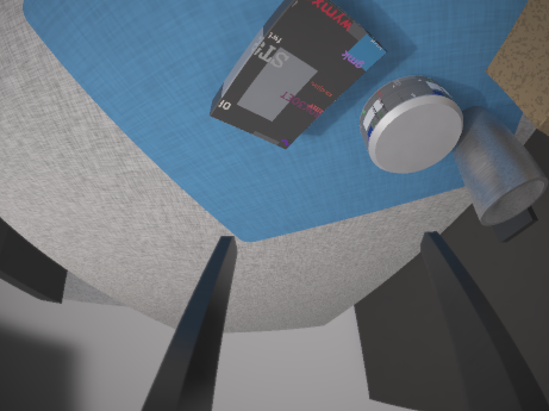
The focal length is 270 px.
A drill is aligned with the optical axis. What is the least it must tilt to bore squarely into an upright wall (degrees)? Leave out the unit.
33
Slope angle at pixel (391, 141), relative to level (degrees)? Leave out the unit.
0
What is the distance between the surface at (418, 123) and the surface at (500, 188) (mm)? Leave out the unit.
82
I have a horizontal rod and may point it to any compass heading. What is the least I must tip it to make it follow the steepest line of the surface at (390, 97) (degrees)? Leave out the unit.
90
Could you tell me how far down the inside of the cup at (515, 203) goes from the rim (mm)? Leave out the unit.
92
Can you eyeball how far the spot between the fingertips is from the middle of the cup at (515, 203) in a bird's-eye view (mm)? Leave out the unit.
189
